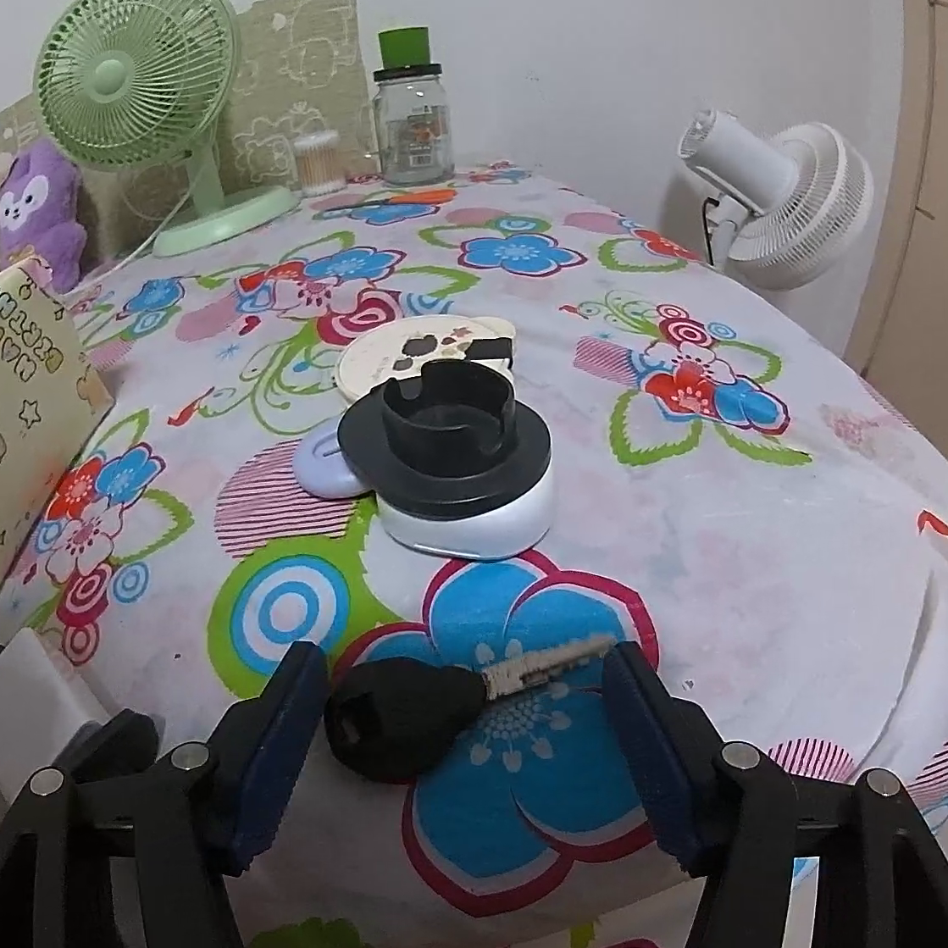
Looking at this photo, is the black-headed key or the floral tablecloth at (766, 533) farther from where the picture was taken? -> the floral tablecloth
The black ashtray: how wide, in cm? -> 4.9 cm
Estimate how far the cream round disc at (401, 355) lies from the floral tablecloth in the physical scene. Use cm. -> 15.6 cm
